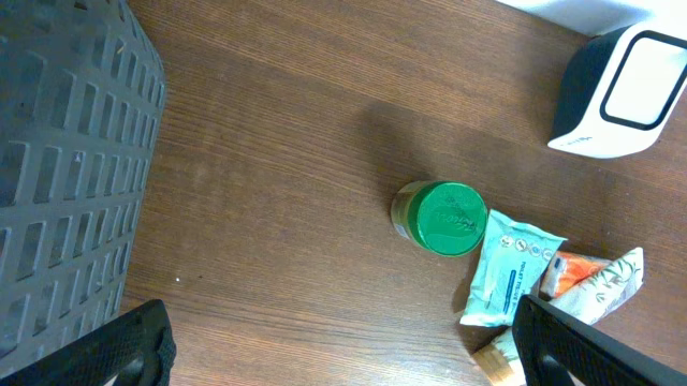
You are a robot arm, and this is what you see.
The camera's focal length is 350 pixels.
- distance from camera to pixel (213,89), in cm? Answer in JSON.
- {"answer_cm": 35}
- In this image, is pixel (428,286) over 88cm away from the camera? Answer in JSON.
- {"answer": false}
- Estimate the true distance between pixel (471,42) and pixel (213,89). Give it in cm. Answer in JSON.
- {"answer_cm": 29}
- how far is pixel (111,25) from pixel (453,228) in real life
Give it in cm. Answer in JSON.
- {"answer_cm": 28}
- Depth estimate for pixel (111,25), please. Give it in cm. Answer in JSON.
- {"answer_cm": 20}
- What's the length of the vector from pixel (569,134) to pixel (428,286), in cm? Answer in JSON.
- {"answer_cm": 22}
